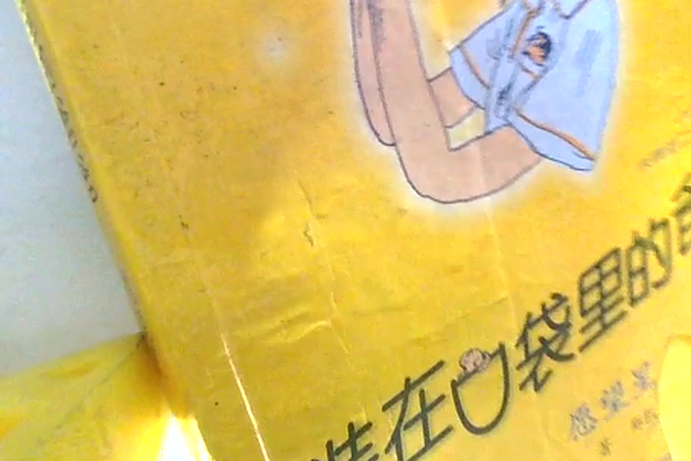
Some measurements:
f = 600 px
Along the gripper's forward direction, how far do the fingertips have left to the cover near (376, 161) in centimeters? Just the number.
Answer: 1.6
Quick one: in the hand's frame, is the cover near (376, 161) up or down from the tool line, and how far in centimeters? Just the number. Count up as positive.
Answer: 2.8
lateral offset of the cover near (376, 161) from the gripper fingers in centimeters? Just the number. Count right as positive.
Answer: -0.7
